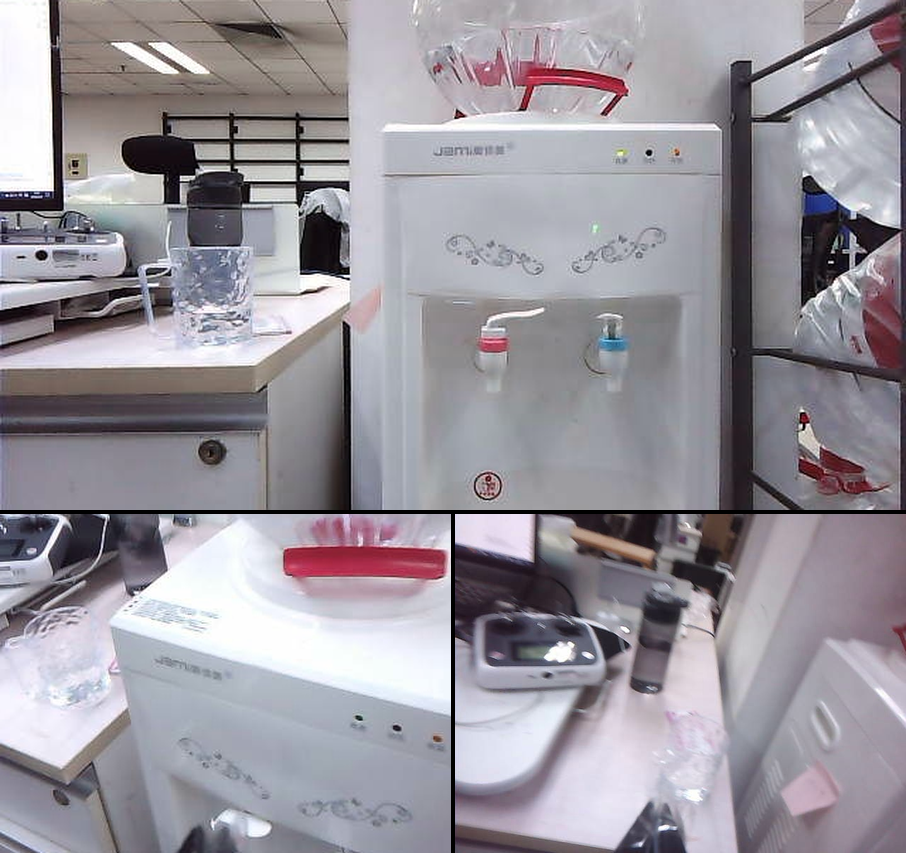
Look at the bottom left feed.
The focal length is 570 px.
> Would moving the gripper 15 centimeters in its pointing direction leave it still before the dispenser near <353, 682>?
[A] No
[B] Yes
B
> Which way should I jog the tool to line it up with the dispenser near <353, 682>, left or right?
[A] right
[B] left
A
